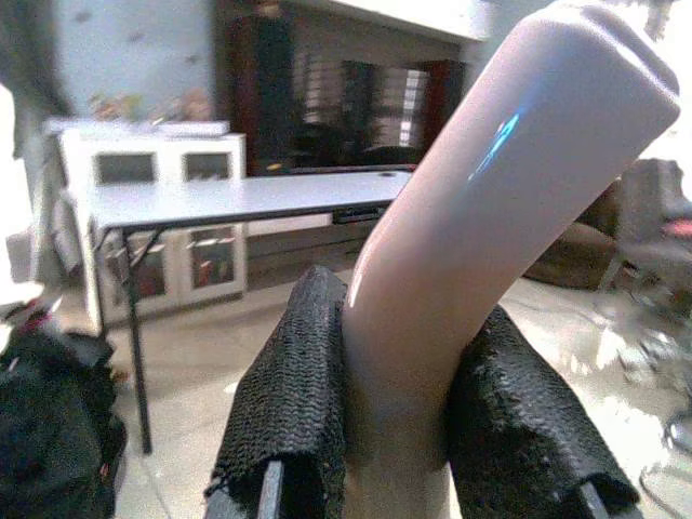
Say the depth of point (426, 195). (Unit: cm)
Roughly 6.5 cm from the viewpoint.
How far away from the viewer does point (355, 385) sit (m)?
Point (355, 385) sits about 0.070 m away.
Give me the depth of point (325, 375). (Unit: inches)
That's 2.4 in.
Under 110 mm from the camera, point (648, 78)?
yes
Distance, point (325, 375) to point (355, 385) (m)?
Estimated: 0.011 m.
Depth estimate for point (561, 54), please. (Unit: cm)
Close to 6.0 cm.
